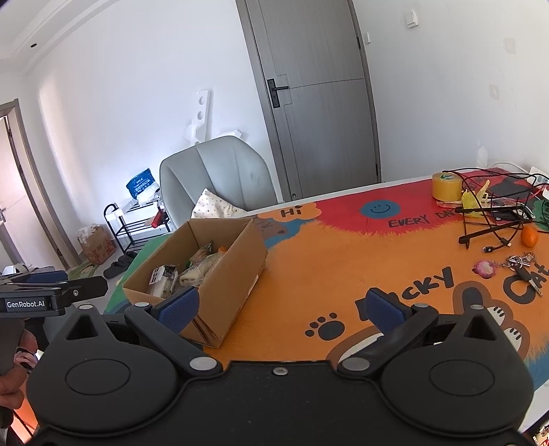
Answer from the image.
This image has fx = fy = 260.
From the lens, the surface at (88,311) is about 71 mm away.
The photo places the surface at (435,122) at a depth of 1051 mm.
The surface at (124,202) appears at a camera distance of 2156 mm.
From the viewpoint of this photo, the surface at (447,167) is 1045 mm away.
